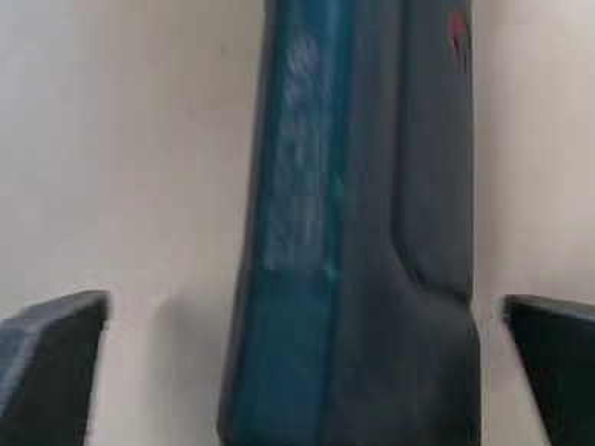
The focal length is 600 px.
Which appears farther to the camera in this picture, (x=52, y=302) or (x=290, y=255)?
(x=52, y=302)

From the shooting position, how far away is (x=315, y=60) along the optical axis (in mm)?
83

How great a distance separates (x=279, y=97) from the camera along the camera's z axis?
8.5cm

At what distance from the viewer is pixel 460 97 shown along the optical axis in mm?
91

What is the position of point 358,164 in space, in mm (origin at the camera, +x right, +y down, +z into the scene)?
(8, -7, 79)

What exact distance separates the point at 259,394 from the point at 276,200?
26mm

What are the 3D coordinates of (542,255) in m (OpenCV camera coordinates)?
(0.043, 0.006, 0.108)

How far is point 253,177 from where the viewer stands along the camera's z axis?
0.286 ft

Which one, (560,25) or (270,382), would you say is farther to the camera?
(560,25)

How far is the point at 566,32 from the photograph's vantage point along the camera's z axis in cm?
12.0

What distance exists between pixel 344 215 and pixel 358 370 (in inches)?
0.77

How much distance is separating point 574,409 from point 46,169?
107 millimetres

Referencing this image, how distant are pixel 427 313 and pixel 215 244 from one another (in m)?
0.049

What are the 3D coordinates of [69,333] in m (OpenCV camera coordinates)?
(-0.032, 0.015, 0.082)

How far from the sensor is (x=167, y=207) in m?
0.119

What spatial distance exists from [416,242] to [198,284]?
0.159 ft

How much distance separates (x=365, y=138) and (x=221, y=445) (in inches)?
1.79

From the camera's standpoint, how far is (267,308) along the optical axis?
0.079m

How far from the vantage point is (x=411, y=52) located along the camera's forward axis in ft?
0.278

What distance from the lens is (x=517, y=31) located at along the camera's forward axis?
0.395 feet

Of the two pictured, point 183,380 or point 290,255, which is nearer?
point 290,255
